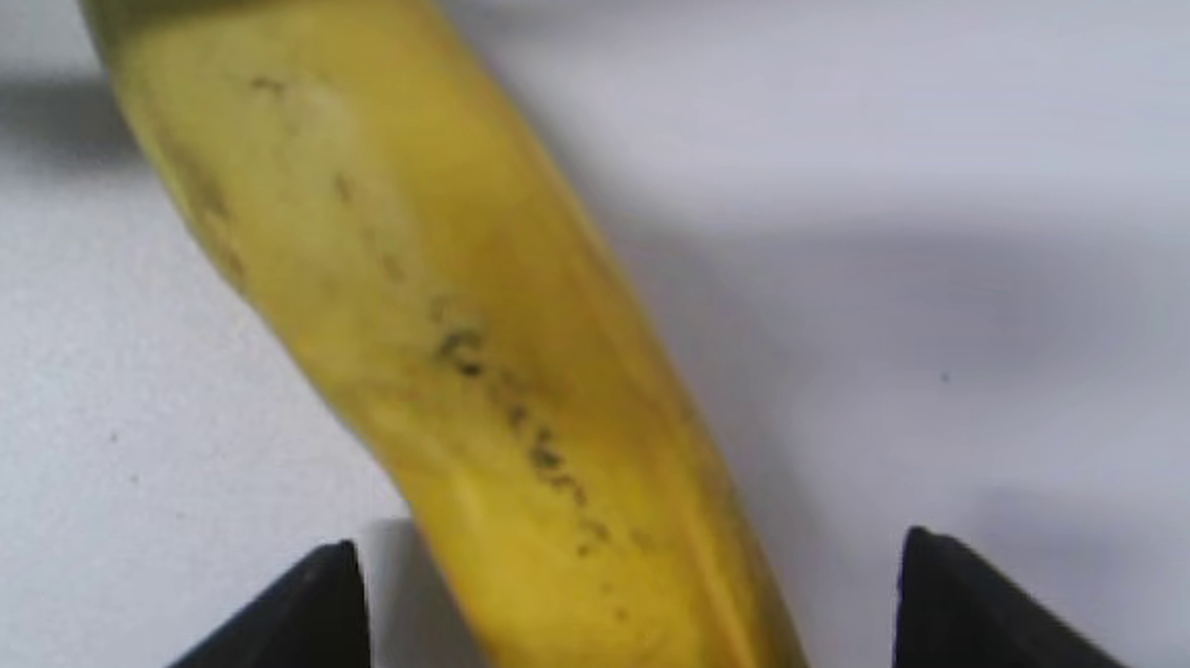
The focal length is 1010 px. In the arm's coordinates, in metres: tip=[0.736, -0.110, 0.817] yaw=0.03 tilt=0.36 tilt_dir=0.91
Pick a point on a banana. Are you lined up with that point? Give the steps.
Banana: pixel (493, 350)
Going straight down, the gripper lands at: (634, 609)
Error right in the image ~ -0.017 m
Error up in the image ~ 0.034 m
Image right, in the arm's axes = (cos(yaw), sin(yaw)) = (cos(0.03), sin(0.03)) = (1.000, 0.030)
Image up, in the arm's axes = (-sin(yaw), cos(yaw)) = (-0.030, 1.000)
Move = error right * image right + error up * image up = -0.017 * (1.000, 0.030) + 0.034 * (-0.030, 1.000) = (-0.018, 0.033) m
Target = tip + move = (0.736, -0.110) + (-0.018, 0.033) = (0.718, -0.077) m
Distance to move = sqrt((-0.018)**2 + 0.033**2) = 0.038 m
Lined up (within 0.02 m)? 0.038 >= 0.02, so no
